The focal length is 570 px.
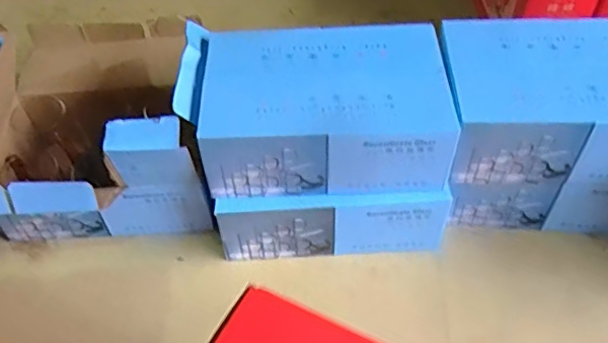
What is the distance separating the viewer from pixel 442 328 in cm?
70.8

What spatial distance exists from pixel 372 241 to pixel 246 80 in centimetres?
26.7

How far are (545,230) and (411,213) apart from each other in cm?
21.8

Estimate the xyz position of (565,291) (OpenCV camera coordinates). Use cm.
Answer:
(34.0, 15.6, 73.7)

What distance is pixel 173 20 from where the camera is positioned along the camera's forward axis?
882 mm

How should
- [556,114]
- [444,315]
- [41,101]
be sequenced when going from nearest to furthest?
[556,114] < [444,315] < [41,101]

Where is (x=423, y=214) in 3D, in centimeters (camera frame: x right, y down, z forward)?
(15.0, 5.4, 71.8)

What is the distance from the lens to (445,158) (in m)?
0.66

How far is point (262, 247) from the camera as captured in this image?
751 mm

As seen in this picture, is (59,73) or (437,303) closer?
(437,303)

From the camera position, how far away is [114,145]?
0.64 metres

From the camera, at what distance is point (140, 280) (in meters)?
0.76

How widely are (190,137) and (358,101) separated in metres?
0.20

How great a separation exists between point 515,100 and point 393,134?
148mm

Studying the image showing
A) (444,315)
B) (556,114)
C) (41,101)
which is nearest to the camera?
(556,114)

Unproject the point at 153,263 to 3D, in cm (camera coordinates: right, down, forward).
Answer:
(-20.7, 12.6, 78.0)

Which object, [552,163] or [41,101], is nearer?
[552,163]

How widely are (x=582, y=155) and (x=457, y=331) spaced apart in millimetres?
259

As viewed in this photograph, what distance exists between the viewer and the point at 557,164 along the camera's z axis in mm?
685

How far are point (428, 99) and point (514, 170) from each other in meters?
0.15

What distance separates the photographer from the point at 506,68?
689 mm

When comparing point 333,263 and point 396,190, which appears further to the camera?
point 333,263

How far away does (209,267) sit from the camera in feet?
2.52
